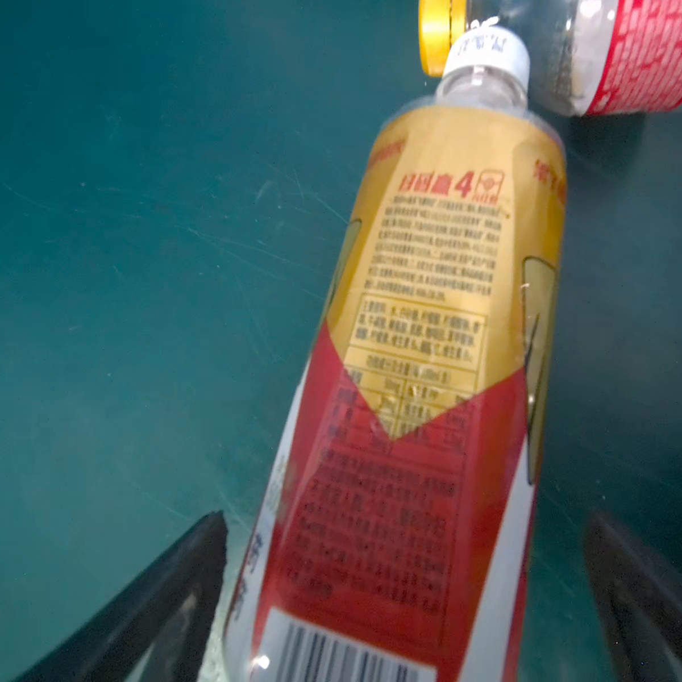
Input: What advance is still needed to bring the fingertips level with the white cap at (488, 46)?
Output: Roughly 7.1 cm ahead of the tips.
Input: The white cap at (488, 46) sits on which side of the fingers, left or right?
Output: Right.
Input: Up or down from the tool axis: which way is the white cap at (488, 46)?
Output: It's up.
